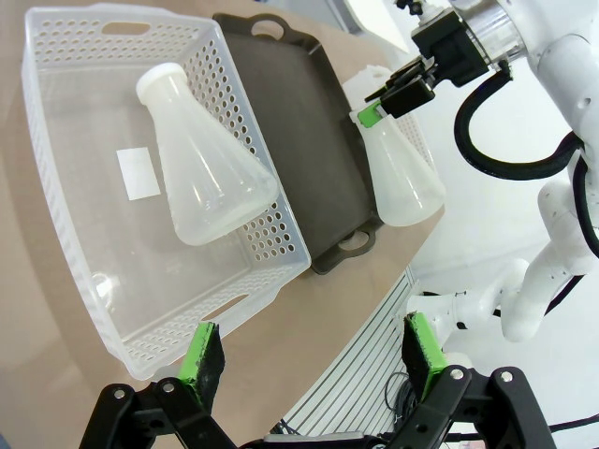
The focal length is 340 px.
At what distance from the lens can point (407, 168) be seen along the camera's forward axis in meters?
0.418

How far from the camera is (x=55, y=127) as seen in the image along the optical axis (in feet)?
0.778

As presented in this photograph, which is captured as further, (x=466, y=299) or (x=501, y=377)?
(x=466, y=299)

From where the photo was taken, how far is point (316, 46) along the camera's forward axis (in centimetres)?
59.3

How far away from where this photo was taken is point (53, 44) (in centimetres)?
20.5

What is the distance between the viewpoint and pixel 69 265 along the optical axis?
21.4 cm

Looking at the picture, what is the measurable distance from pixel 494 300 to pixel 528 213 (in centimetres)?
82.4

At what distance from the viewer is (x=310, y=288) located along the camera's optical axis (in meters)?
0.457

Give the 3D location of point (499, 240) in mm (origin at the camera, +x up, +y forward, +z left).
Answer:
(-57, 1496, -1005)

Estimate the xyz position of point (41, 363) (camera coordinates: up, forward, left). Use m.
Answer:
(-0.103, 0.192, 0.198)

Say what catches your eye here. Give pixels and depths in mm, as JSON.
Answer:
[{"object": "flask", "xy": [202, 160], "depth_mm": 275}]

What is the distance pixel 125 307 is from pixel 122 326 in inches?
0.70

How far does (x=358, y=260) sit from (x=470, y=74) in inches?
13.83

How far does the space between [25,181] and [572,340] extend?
2.098 m

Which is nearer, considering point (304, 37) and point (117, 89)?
point (117, 89)

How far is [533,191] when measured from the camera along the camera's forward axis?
132.3 cm

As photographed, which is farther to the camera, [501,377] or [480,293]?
[480,293]

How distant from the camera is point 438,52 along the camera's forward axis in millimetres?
326
